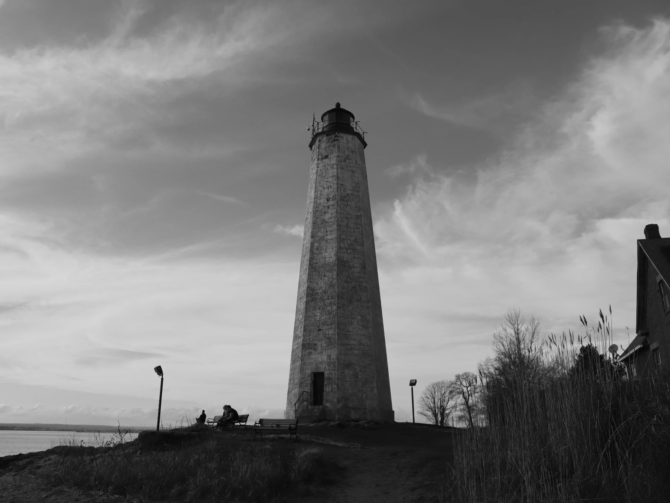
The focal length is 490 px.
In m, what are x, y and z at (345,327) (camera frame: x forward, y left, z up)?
(20.92, -0.44, -3.24)

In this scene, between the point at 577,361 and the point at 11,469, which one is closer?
the point at 577,361

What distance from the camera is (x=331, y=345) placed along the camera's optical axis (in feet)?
67.8

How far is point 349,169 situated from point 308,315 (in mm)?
7390

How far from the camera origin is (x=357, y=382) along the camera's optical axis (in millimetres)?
20503

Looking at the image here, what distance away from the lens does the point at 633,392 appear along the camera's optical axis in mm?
6957

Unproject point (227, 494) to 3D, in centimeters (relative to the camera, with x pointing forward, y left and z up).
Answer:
(931, 206, -463)

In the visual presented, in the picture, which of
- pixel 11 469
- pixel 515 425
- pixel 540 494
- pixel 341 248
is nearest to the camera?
pixel 540 494

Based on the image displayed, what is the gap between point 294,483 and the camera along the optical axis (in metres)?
10.0

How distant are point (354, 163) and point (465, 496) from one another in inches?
733

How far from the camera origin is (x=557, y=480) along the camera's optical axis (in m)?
6.28

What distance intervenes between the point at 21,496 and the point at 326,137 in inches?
736

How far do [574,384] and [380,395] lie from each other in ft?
48.0

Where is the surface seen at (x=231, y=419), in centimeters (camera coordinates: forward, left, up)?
(1800, 381, -620)

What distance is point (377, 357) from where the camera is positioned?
21570 mm

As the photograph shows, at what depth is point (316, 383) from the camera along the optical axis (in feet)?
67.9

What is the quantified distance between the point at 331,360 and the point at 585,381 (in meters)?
14.2

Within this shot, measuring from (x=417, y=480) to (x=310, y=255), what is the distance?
44.0 feet

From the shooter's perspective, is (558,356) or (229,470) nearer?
(558,356)

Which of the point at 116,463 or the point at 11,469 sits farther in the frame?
the point at 11,469

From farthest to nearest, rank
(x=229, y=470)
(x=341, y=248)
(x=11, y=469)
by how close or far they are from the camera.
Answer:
(x=341, y=248), (x=11, y=469), (x=229, y=470)

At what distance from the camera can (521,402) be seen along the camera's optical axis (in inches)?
292

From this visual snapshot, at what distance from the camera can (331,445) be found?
14484 millimetres
